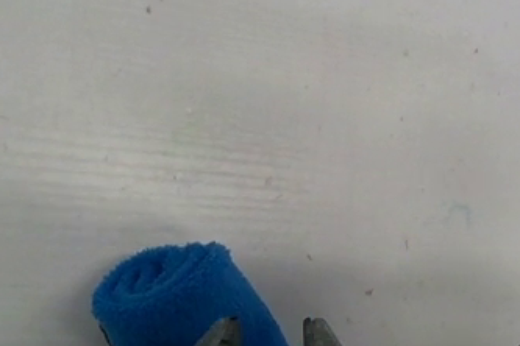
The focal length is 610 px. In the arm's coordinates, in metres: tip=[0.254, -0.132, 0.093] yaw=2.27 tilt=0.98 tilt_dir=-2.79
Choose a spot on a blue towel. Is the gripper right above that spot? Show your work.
Blue towel: pixel (163, 298)
Going straight down, the gripper lands at: (209, 311)
Error right in the image ≈ -0.015 m
Error up in the image ≈ 0.004 m
Image right, in the arm's axes = (cos(yaw), sin(yaw)) = (cos(2.27), sin(2.27)) = (-0.644, 0.765)
Image up, in the arm's axes = (-sin(yaw), cos(yaw)) = (-0.765, -0.644)
Move = error right · image right + error up · image up = -0.015 · (-0.644, 0.765) + 0.004 · (-0.765, -0.644) = (0.007, -0.014) m
Goal = tip + move = (0.254, -0.132) + (0.007, -0.014) = (0.261, -0.146) m
Distance to move = √(0.007² + (-0.014)²) = 0.016 m
Lined up (within 0.02 m)? 0.016 < 0.02, so yes
